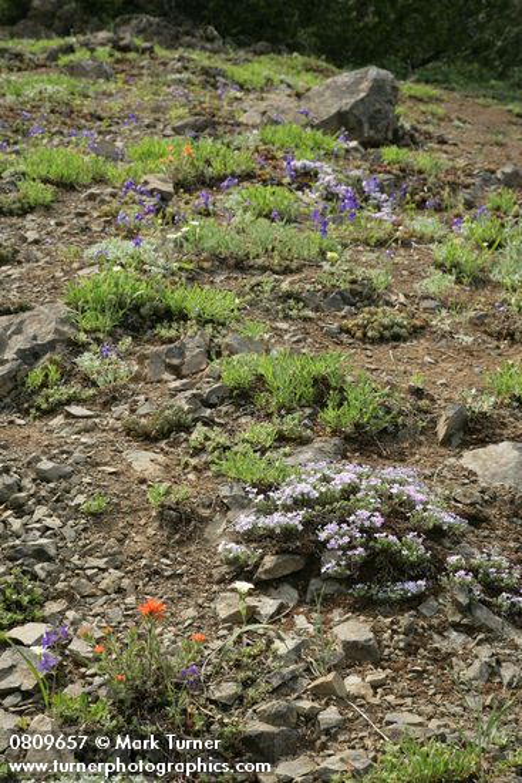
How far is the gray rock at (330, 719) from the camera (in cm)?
428.9
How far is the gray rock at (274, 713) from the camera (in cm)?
427.3
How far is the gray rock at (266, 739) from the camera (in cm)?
418.0
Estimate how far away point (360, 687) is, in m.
4.492
